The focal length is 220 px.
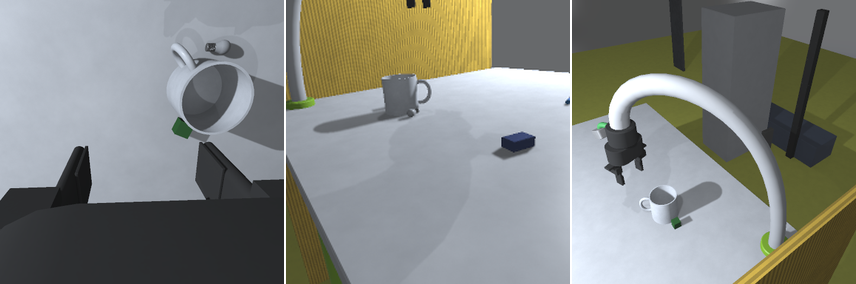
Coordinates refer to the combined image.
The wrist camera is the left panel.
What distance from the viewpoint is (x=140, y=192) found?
434mm

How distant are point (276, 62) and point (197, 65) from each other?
0.159 meters

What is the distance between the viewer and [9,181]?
0.403m

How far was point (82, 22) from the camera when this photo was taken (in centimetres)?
31.3

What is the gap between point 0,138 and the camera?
0.370 meters

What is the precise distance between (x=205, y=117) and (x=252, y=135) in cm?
11.1

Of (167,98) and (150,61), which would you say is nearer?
(150,61)

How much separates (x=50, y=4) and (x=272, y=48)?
1.094 feet

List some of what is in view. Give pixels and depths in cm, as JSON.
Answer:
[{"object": "bulb", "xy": [219, 46], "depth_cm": 32.6}, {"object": "mug", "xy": [209, 92], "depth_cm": 36.3}, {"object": "block", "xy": [182, 128], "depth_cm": 36.2}]

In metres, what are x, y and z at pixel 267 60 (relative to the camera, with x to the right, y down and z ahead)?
(0.193, -0.126, 0.356)

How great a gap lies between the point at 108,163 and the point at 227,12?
30.2 centimetres

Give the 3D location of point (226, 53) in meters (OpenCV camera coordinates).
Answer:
(0.129, -0.134, 0.347)

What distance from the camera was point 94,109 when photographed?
363 mm

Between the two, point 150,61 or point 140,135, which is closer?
point 150,61

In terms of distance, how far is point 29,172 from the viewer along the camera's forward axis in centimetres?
39.9

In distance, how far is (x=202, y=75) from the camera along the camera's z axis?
0.352 m

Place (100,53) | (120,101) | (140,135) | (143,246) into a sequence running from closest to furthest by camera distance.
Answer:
1. (143,246)
2. (100,53)
3. (120,101)
4. (140,135)

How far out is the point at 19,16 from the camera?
30.3 cm
